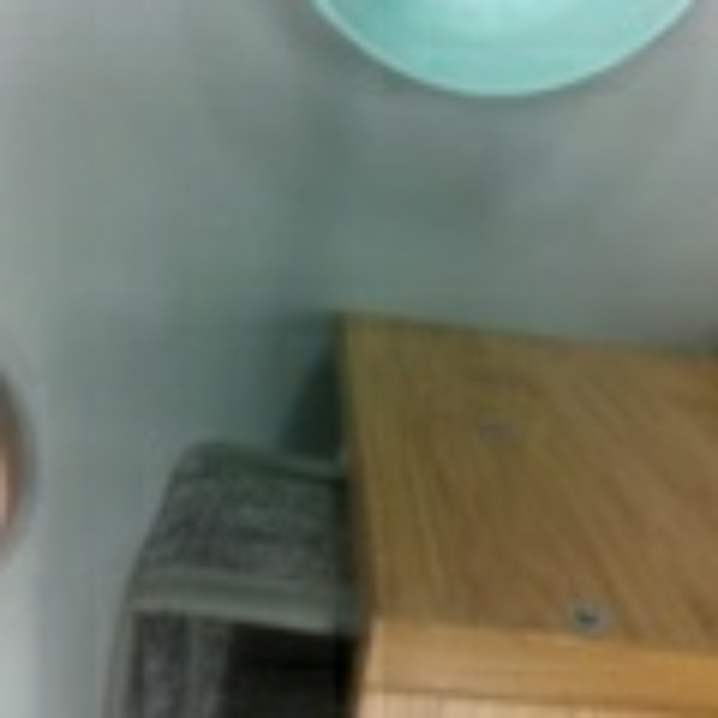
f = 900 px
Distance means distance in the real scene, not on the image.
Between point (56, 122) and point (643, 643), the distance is 229mm.
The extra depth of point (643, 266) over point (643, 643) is 161mm.
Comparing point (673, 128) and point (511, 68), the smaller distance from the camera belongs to point (511, 68).
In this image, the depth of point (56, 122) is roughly 280mm.
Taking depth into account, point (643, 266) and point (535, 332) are 43mm apart.
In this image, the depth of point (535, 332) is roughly 320mm.
